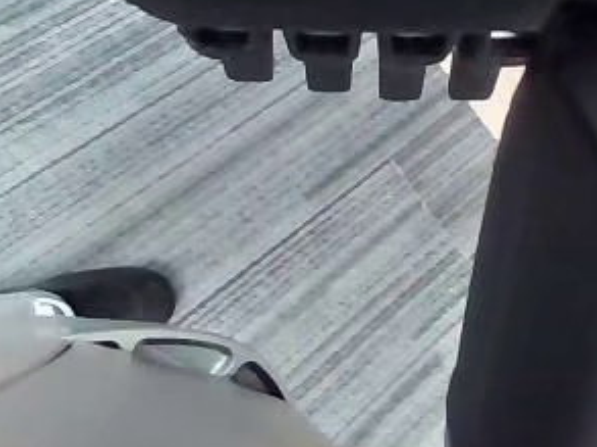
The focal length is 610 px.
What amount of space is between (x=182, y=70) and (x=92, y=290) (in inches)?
8.73

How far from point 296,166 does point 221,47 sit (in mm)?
512

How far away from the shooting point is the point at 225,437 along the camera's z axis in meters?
0.08

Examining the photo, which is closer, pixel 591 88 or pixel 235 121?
pixel 591 88

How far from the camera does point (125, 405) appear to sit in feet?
0.27

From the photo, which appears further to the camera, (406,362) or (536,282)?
(406,362)

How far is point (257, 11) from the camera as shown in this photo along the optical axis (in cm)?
6.7

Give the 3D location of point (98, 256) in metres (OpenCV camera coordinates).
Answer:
(-0.178, 0.028, 0.579)

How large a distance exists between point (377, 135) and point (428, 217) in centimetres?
10.3

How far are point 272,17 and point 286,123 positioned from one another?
555 mm

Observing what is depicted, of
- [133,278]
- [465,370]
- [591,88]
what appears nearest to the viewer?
[591,88]

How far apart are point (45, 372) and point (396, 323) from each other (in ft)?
1.83

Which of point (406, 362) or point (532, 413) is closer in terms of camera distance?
point (532, 413)

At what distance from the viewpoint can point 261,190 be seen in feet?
1.99

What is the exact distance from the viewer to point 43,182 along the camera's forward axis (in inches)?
22.70

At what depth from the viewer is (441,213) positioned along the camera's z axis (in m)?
0.64

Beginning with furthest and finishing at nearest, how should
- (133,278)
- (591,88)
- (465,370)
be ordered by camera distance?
(133,278), (465,370), (591,88)

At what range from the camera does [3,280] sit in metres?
0.56

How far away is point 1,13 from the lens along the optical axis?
58.2 cm

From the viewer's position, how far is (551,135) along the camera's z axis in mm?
47

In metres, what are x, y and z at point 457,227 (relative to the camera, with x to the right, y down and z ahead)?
(0.170, 0.005, 0.637)

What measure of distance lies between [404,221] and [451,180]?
0.07 meters

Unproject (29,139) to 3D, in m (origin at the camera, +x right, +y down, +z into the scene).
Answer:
(-0.240, -0.077, 0.577)
